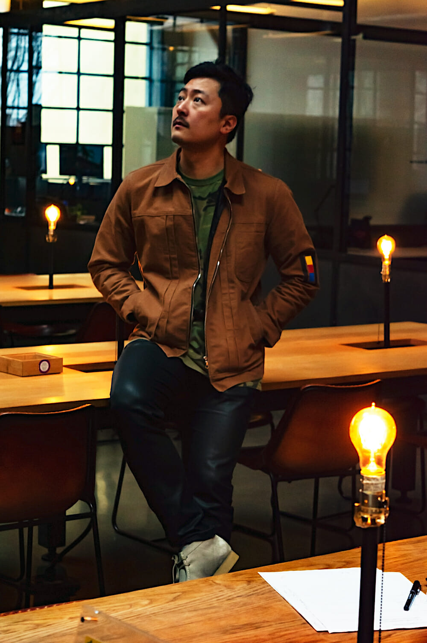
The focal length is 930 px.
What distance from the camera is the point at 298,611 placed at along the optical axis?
146 cm

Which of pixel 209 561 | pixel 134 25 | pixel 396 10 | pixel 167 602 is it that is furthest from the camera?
pixel 134 25

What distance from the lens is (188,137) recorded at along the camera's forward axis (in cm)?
292

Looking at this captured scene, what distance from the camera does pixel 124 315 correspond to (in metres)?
2.94

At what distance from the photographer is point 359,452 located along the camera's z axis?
41.2 inches

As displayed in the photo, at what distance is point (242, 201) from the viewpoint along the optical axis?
2.95 metres

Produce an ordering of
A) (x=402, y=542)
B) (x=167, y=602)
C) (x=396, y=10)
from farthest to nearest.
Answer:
1. (x=396, y=10)
2. (x=402, y=542)
3. (x=167, y=602)

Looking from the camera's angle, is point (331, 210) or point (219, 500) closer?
point (219, 500)

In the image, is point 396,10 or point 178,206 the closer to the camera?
point 178,206

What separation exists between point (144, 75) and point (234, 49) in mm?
1201

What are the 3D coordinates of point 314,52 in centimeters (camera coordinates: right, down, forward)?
(71, -189, 655)

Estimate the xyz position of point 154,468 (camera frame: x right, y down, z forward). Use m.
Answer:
(-0.17, 0.42, 2.67)

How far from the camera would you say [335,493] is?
4676 millimetres

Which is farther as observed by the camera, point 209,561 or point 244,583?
point 209,561

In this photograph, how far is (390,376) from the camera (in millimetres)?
3342

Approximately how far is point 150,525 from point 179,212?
1.69 meters

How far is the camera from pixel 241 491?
459 cm

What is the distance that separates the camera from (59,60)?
8.62 meters

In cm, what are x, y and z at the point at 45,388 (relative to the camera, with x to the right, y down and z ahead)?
(-52, 21, 287)

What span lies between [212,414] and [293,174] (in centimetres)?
429

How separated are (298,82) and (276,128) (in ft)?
1.26

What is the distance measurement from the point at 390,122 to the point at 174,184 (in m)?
3.54

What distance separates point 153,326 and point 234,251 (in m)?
0.35
